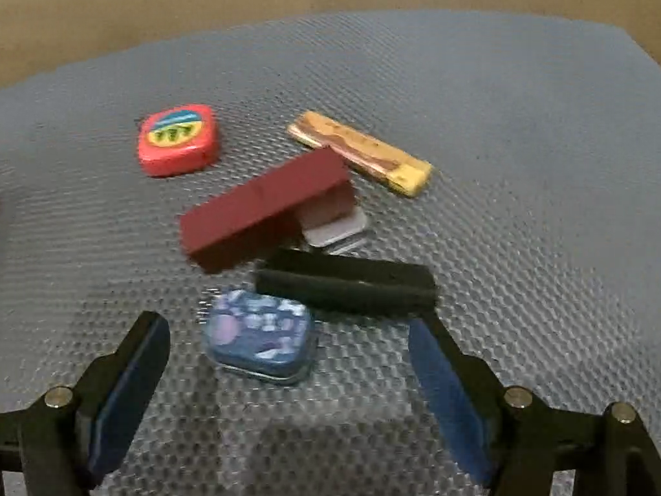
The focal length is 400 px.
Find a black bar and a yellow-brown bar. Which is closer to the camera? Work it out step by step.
Black bar: at (346, 288), depth ≈ 14.9 cm
Yellow-brown bar: at (359, 152), depth ≈ 21.3 cm
Comparison: 14.9 < 21.3
Answer: black bar
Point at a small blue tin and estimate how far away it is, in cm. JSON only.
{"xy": [262, 334], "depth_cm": 13.6}
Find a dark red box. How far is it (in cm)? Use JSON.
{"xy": [262, 211], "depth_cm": 17.0}
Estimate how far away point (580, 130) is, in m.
0.23
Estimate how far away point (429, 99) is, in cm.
25.1
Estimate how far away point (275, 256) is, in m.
0.16
